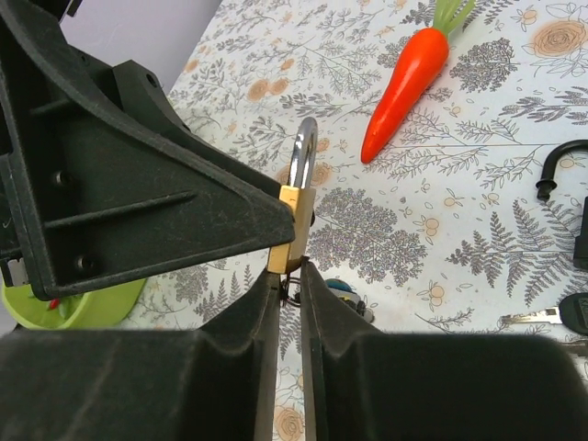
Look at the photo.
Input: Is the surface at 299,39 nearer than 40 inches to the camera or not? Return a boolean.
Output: True
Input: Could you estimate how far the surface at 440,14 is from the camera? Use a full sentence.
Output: The distance between the camera and the surface at 440,14 comes out to 14.0 inches.
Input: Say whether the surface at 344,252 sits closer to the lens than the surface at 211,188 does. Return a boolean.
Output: False
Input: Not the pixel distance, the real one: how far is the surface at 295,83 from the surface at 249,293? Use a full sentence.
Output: Between the surface at 295,83 and the surface at 249,293, the distance is 17.2 inches.
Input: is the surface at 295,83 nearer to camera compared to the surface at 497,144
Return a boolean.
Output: False
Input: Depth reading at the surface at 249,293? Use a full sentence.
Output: The distance from the camera to the surface at 249,293 is 4.2 inches.
